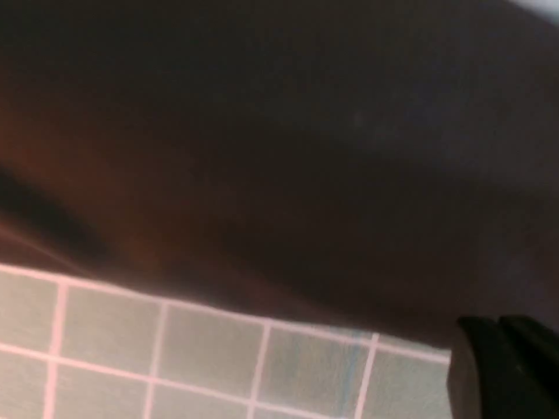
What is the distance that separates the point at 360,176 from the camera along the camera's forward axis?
0.228 m

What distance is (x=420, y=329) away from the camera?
24.0 centimetres

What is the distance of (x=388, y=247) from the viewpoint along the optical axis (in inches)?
9.18

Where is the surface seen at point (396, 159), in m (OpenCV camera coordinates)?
(0.050, -0.021, 0.226)

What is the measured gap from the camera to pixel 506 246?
22.8 cm

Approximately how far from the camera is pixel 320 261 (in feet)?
0.780

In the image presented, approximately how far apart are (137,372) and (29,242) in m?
0.079

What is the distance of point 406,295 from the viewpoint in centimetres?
23.7

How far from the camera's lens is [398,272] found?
0.235 metres

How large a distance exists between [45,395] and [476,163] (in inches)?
9.18

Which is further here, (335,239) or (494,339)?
(335,239)

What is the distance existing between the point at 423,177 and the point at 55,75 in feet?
0.539

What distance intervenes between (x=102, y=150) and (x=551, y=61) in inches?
7.61

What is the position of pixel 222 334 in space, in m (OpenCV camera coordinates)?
(-0.027, 0.060, 0.252)

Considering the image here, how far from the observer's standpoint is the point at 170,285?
24.9 centimetres

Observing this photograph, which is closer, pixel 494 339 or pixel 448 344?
pixel 494 339

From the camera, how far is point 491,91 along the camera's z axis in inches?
8.53

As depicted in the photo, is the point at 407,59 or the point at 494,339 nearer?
the point at 494,339

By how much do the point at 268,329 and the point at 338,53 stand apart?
5.06 inches

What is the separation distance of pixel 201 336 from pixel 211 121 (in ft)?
0.333

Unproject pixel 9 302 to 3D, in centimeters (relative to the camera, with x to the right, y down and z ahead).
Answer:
(-13.0, 4.5, 26.0)
